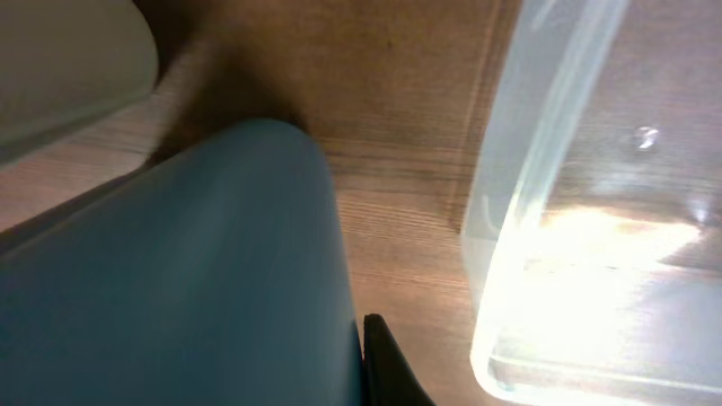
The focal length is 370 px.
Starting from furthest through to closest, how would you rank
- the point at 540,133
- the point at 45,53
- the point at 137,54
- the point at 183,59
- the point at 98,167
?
the point at 98,167, the point at 183,59, the point at 137,54, the point at 45,53, the point at 540,133

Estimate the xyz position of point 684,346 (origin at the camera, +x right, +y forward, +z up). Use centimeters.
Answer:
(23.2, 26.1, -10.3)

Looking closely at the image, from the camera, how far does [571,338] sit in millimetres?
264

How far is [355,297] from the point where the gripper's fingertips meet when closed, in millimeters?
167

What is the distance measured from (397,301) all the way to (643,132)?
178 millimetres

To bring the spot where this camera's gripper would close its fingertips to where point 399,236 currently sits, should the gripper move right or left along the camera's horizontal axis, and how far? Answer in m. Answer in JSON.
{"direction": "right", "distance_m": 0.025}

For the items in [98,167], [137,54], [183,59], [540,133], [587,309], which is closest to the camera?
[540,133]

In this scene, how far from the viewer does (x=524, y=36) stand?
0.179m

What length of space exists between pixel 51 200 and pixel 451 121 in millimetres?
261

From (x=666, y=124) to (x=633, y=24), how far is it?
0.058 m

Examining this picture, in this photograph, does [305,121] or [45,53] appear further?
[305,121]

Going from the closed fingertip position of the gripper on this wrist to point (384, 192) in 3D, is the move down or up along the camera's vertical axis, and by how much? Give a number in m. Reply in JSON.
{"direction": "up", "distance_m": 0.041}

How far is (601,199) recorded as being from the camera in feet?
0.702

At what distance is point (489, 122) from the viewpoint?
0.198m

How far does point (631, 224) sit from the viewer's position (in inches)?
8.67

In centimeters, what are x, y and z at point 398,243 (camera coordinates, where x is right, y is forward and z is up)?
(2.4, 23.7, -2.5)

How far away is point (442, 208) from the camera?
22.4 cm

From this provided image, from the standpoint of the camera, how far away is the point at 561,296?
248mm

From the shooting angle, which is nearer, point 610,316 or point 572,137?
point 572,137

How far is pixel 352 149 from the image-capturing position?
210 millimetres

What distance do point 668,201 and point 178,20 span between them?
289mm

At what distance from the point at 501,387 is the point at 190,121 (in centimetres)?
20.6

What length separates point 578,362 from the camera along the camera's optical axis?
27.4 centimetres

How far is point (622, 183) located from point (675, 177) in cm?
2.8

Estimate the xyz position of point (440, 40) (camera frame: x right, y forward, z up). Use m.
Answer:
(0.039, 0.182, 0.082)

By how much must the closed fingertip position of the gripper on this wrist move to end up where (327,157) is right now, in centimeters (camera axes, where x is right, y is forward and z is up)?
(-1.9, 11.8, 6.1)

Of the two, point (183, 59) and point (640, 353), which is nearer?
point (183, 59)
